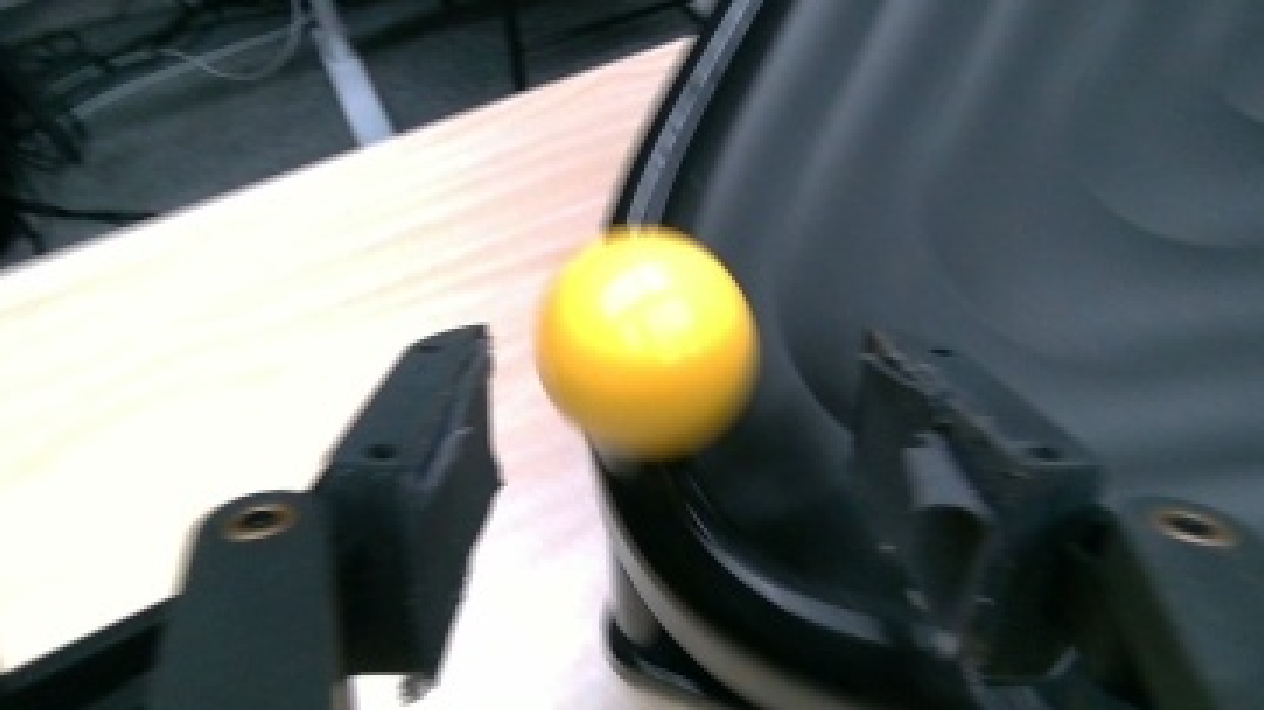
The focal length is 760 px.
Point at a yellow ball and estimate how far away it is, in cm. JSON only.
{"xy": [646, 337], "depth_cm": 12.6}
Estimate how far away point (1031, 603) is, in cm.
7.6
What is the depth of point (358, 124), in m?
1.394
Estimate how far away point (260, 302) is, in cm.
30.4
